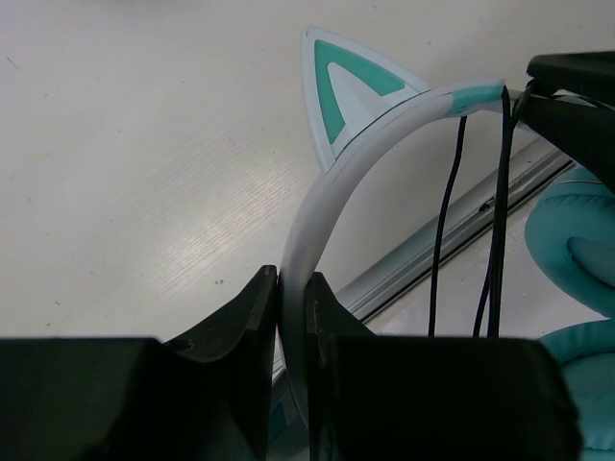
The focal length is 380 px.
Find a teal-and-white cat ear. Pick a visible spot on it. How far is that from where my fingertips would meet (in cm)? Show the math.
Where the fingertips would meet: pixel (292, 276), depth ≈ 14.9 cm
Teal-and-white cat ear: pixel (348, 86), depth ≈ 13.2 cm
Ahead = object depth − fingertip depth = 13.2 − 14.9 = -1.7 cm
Right of the fingertips ≈ 2.0 cm
Down from the fingertips ≈ -6.8 cm
Straight-line distance = √(ahead² + right² + down²) = √((-1.7)² + 2.0² + (-6.8)²) = 7.3 cm
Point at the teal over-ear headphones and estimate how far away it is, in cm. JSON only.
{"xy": [577, 241], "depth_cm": 17.0}
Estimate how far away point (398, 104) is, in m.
0.13
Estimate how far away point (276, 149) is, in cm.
36.9
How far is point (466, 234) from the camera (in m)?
0.38
